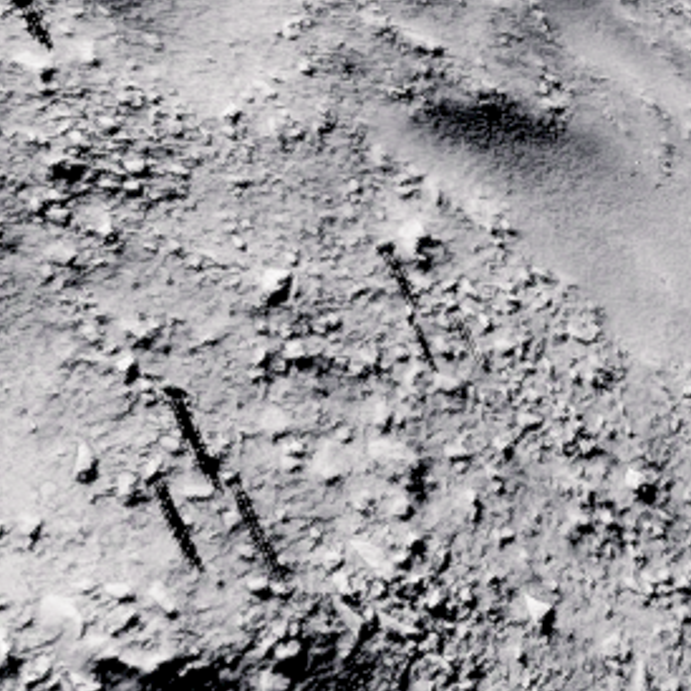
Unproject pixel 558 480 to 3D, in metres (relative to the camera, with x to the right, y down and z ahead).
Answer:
(0.49, 0.33, 2.02)

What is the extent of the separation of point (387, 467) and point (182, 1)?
4.87 feet

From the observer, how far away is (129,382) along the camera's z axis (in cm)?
143

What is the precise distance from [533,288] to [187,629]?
160 cm

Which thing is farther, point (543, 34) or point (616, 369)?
point (543, 34)

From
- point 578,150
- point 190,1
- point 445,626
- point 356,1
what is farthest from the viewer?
point 578,150

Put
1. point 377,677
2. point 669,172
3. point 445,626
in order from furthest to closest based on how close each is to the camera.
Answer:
point 669,172, point 445,626, point 377,677

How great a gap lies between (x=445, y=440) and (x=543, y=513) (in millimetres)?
288

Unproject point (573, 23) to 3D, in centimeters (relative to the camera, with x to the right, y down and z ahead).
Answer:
(100, -146, 411)

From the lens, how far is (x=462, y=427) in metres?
1.92

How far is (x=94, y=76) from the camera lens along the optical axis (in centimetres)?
188

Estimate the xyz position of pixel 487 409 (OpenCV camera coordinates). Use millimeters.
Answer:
(324, 163, 2015)

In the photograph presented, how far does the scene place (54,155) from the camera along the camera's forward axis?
5.42 feet

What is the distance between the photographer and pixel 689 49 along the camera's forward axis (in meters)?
4.92

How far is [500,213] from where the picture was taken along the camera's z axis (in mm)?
2639

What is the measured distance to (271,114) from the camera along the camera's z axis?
2.22 metres

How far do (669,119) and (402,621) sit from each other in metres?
3.30

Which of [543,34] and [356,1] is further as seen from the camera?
[543,34]

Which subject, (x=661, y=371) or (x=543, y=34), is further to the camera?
(x=543, y=34)

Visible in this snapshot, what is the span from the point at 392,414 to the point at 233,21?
133 cm

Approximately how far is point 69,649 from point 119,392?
0.48 metres

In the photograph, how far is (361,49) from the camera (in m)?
2.77

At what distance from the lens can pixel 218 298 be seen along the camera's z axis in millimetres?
1691
